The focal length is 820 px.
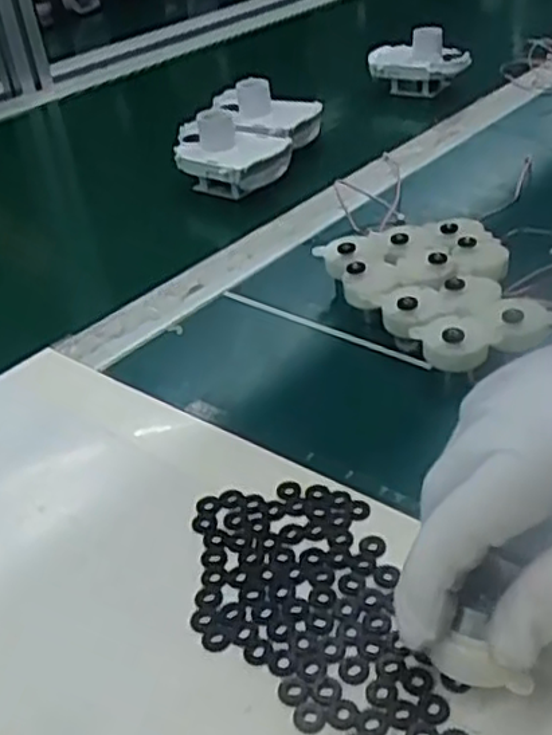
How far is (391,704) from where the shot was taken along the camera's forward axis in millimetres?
269

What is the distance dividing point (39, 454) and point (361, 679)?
0.19 m

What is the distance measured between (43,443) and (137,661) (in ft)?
0.45

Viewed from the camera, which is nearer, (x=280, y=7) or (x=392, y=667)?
(x=392, y=667)

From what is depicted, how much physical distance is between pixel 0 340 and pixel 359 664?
82.2 cm

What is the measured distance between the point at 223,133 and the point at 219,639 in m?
0.43

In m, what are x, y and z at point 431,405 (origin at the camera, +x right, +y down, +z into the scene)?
(0.078, 0.019, 0.406)

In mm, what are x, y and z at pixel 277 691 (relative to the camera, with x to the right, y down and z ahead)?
(0, 111, 278)

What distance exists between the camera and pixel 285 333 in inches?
18.49

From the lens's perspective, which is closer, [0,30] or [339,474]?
[339,474]

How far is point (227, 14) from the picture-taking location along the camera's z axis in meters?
1.07

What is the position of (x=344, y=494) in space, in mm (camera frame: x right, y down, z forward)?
(30, 55, 351)

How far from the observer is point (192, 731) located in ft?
0.89

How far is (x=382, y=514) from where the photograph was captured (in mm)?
341

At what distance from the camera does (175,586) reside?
32.1 cm

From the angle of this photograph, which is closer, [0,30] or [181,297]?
[181,297]

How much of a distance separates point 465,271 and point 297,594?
0.22 m

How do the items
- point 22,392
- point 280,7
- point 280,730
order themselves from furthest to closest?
1. point 280,7
2. point 22,392
3. point 280,730

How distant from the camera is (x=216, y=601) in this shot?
1.024 ft

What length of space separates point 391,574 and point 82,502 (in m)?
0.14

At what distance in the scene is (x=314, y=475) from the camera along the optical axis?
0.36 meters

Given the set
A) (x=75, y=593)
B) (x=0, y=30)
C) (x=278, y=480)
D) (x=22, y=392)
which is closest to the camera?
(x=75, y=593)

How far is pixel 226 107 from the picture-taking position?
69.3 cm
